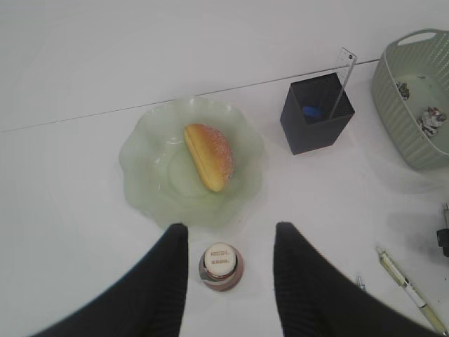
Give your best guess for how wide the bread near <208, 156> is. Answer in cm. Roughly is fine. Number only. Answer: 6
camera to the plate near <144, 169> distance pls
Answer in cm. Roughly is fine. Number only. Answer: 53
What's your best estimate of how long the bread near <208, 156> is (cm)? Roughly is fine. Number only. Answer: 10
Depth comparison between the pen holder near <316, 113> and the bottle near <221, 265>: which is farther? Answer: pen holder
